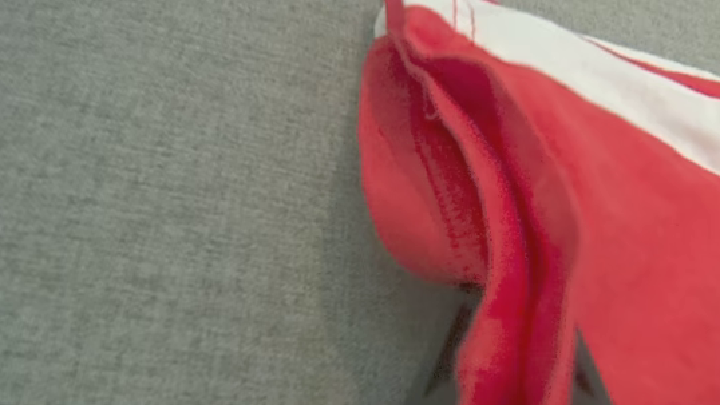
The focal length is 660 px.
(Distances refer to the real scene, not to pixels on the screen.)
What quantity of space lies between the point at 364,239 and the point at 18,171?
6.6cm

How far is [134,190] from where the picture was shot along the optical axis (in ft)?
0.46

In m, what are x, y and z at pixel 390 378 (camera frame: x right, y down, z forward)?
(0.006, 0.035, 0.128)

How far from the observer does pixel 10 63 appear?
0.15 metres

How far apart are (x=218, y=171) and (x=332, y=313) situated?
0.128 ft

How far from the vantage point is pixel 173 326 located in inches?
4.97

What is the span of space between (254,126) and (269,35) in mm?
30

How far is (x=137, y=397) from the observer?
11.8cm

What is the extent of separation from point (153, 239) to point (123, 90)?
0.122ft

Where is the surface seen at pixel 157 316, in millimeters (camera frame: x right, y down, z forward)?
(-36, 21, 127)

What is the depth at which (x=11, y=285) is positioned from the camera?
125 mm

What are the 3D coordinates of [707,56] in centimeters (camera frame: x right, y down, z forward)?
(12.4, -5.3, 22.3)

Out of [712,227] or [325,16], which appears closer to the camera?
[712,227]

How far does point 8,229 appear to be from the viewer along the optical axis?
0.427 feet

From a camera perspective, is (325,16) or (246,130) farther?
(325,16)

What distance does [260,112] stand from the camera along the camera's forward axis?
158 mm

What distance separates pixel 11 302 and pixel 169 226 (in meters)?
0.03

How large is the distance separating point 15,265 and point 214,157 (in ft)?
0.14

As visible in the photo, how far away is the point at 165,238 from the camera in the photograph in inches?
5.33

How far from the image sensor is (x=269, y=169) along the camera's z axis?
0.15 metres
